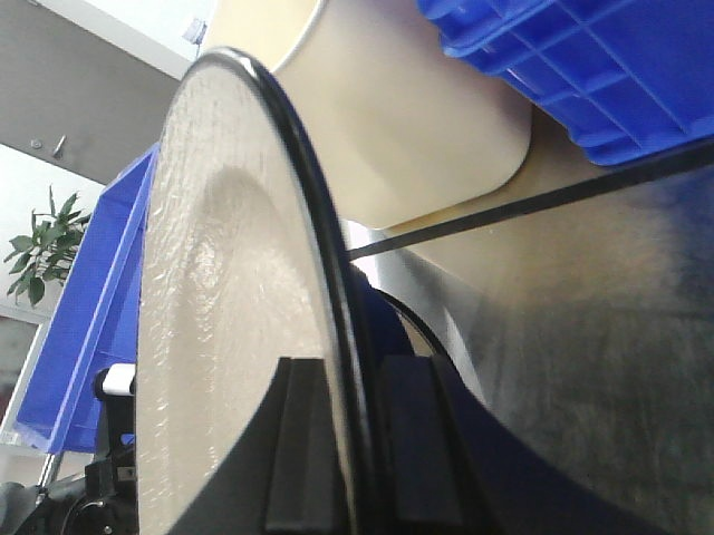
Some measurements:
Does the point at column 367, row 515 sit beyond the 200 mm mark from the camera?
no
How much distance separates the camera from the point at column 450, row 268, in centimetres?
49.3 cm
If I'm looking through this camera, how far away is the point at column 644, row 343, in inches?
13.0 in
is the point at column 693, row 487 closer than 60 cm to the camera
yes
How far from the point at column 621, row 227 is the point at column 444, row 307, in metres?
0.160 m
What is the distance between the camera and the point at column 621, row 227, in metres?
0.373 m
